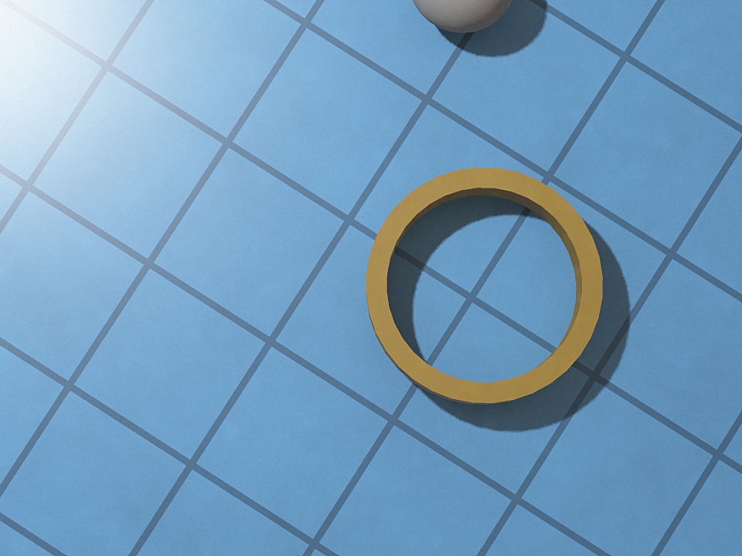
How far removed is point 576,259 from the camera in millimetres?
827

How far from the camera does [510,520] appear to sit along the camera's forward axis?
0.834 meters

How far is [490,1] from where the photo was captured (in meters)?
0.816

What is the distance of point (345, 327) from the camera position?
84.1 cm

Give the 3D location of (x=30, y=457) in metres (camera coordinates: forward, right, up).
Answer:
(0.837, -0.135, -0.071)

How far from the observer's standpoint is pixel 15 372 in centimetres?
84.0

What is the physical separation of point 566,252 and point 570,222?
0.085 ft

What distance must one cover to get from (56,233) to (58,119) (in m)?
0.046

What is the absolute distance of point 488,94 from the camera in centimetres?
84.9

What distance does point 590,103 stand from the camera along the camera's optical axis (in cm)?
84.9

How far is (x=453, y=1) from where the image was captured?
0.814 metres

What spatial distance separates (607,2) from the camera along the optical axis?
0.852m

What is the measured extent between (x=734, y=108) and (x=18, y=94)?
288mm

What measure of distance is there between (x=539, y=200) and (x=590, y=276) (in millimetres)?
36

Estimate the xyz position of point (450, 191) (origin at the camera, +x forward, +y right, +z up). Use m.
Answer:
(0.821, 0.031, 0.034)

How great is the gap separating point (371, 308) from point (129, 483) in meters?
0.120

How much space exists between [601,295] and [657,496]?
0.085 meters

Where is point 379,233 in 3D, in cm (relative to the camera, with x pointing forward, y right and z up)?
(82.0, 0.3, 1.7)
